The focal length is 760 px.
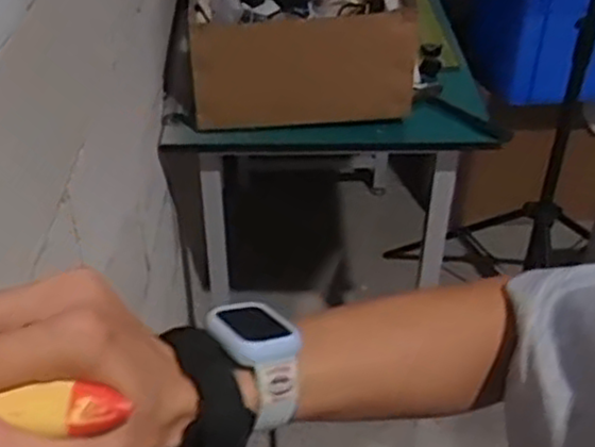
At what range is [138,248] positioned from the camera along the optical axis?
1.149m

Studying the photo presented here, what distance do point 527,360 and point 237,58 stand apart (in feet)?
3.180

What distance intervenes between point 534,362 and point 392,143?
1026 millimetres

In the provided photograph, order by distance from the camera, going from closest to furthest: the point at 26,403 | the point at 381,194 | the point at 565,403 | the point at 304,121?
the point at 26,403 → the point at 565,403 → the point at 304,121 → the point at 381,194

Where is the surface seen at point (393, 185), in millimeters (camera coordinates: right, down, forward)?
(291, -119, 2442)

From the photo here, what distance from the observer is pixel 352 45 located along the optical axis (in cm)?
126.3

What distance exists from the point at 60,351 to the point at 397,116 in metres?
1.133

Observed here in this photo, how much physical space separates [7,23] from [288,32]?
2.279 feet

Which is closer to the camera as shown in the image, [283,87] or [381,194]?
[283,87]

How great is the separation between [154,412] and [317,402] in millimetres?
102

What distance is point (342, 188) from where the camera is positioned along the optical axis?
242.7 cm

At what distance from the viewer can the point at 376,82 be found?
1.303 m

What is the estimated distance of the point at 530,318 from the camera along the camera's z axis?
39.9 cm

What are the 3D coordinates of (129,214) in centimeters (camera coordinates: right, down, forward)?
(-25.8, -1.4, 113.3)

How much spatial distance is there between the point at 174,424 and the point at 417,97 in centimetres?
114.0

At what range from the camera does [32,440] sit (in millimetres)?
275

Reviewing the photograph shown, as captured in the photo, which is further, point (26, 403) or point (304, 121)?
point (304, 121)

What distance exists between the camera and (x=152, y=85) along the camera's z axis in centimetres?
128.7

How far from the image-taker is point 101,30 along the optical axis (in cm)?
108.1

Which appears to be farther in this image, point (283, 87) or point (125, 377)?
point (283, 87)

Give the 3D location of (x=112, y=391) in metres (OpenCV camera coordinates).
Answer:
(-0.071, 0.064, 0.284)

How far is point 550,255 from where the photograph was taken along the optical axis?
7.312 feet

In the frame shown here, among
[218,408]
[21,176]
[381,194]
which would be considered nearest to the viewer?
[218,408]
